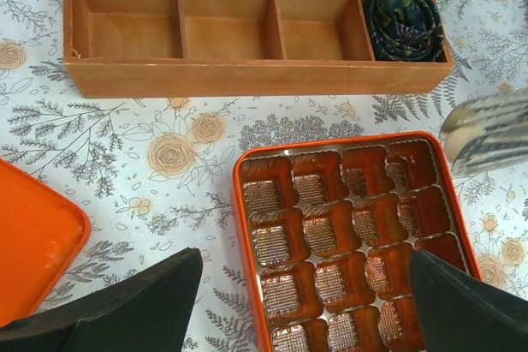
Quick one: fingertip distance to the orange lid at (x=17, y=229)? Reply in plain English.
About 25.3 centimetres.

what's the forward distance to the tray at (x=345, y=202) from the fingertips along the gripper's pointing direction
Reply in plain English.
About 13.2 centimetres, forward only.

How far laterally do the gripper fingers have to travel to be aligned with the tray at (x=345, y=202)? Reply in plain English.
3.2 centimetres to the right.

